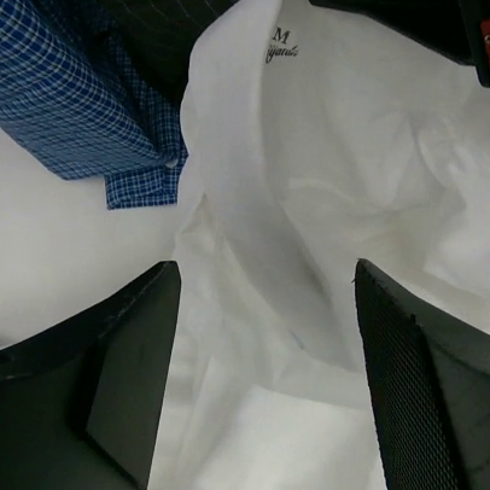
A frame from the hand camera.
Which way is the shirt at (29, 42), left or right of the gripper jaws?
left
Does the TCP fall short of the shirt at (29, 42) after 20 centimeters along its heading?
No
